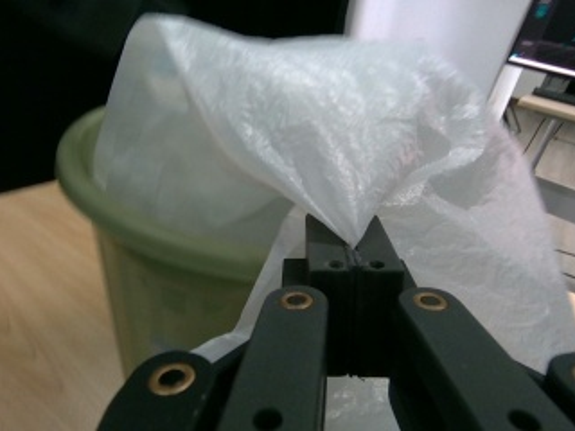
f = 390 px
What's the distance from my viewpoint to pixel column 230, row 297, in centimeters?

around 16.3 cm

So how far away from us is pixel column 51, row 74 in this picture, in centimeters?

around 109.2 cm

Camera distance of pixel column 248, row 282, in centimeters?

around 14.8 cm

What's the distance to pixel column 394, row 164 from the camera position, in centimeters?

around 11.1 cm

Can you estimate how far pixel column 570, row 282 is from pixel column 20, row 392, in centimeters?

around 204.4 cm

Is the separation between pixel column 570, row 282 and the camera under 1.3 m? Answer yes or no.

no

